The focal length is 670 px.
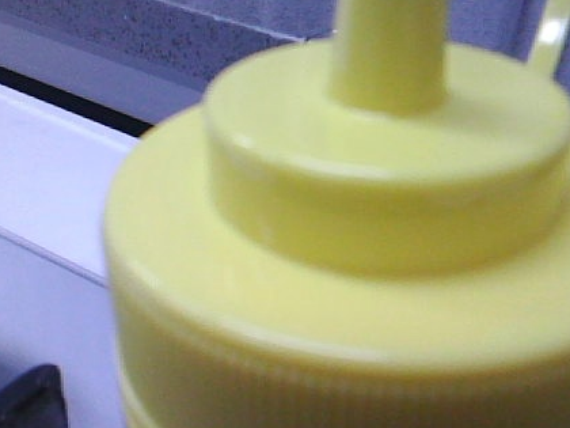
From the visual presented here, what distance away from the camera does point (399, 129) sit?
0.219ft

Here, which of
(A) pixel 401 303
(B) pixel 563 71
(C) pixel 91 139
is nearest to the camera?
(A) pixel 401 303

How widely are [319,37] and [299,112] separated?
304mm

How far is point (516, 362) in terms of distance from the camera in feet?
0.184

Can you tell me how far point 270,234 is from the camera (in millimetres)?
65

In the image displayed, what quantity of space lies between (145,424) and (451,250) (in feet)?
0.119

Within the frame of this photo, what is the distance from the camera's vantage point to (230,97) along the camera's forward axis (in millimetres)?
74

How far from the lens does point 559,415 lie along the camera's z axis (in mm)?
60

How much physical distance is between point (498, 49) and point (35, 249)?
0.267 meters

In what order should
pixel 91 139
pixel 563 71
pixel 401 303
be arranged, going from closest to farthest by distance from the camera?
pixel 401 303 → pixel 563 71 → pixel 91 139

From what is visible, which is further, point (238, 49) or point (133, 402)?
point (238, 49)

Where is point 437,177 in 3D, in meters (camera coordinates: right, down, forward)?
(0.014, -0.003, 0.060)

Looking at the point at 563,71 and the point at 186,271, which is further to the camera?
the point at 563,71

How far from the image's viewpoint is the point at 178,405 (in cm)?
6.4

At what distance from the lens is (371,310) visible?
59 mm

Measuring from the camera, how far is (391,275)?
0.063 metres

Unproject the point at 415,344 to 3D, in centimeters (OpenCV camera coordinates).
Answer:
(1.1, 1.1, 5.6)

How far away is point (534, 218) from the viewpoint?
0.065m

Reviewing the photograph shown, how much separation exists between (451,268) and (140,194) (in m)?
0.034

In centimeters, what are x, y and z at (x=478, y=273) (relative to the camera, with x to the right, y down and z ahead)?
(1.8, 0.6, 6.3)

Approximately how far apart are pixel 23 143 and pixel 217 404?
16.03 inches

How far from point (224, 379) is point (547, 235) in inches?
1.41

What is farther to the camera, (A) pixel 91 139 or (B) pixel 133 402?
(A) pixel 91 139
